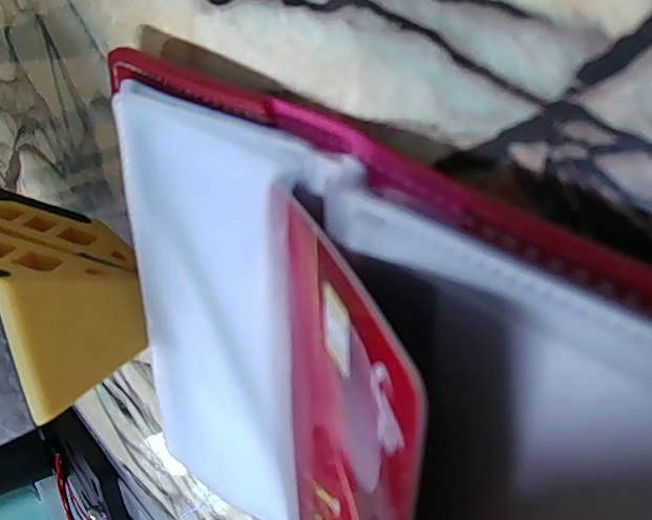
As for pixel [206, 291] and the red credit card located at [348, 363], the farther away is pixel [206, 291].
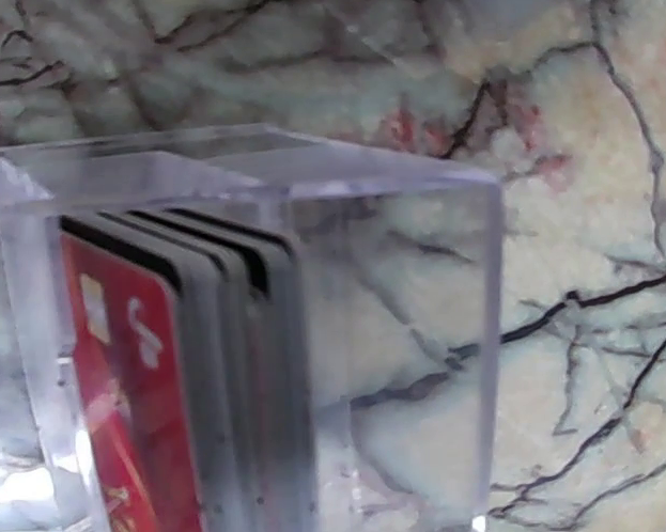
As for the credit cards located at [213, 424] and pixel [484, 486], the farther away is pixel [484, 486].
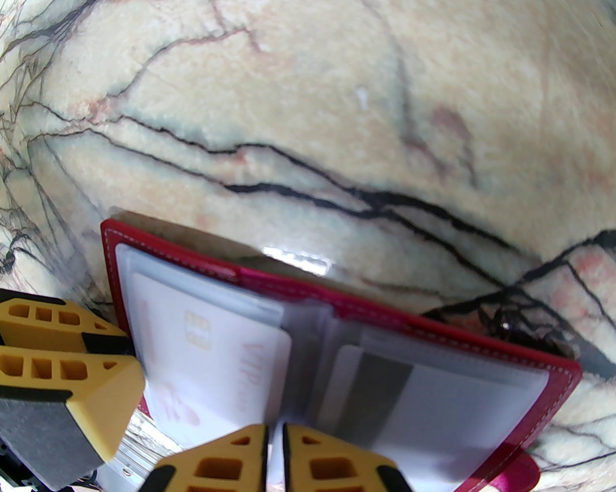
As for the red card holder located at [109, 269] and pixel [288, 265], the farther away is the red card holder located at [109, 269].
